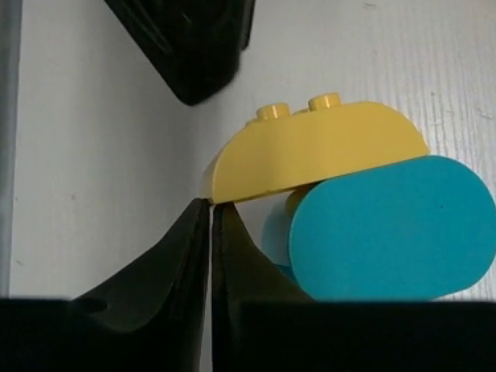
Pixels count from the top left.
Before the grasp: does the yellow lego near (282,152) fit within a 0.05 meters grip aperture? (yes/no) Yes.
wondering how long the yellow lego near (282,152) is About 0.056 meters.
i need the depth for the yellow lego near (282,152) About 0.138 meters.
